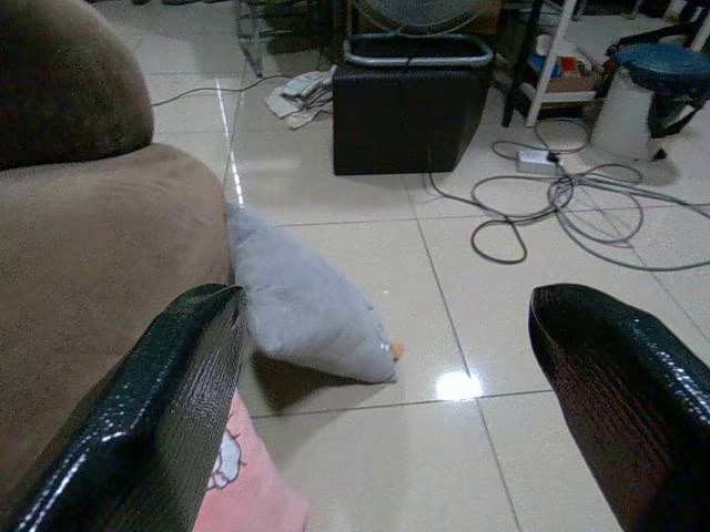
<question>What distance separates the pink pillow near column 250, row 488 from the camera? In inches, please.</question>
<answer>21.1 in</answer>
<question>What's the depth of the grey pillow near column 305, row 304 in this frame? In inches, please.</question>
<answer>25.9 in</answer>
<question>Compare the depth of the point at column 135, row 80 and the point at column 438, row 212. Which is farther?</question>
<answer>the point at column 438, row 212</answer>
